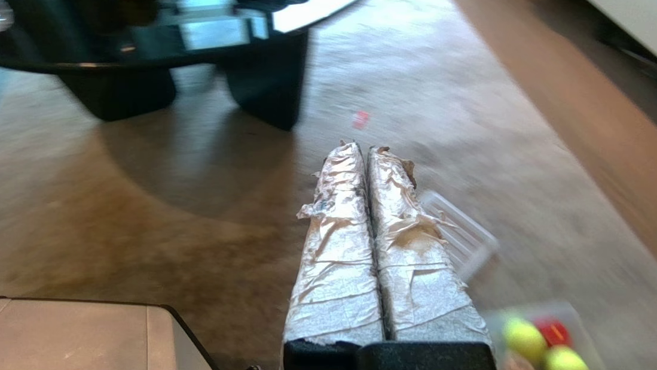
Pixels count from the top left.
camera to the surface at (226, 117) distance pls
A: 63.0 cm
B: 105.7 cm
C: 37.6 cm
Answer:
B
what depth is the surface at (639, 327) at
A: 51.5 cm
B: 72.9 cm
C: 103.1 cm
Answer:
B
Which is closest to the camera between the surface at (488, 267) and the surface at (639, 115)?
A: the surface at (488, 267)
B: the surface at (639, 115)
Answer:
A
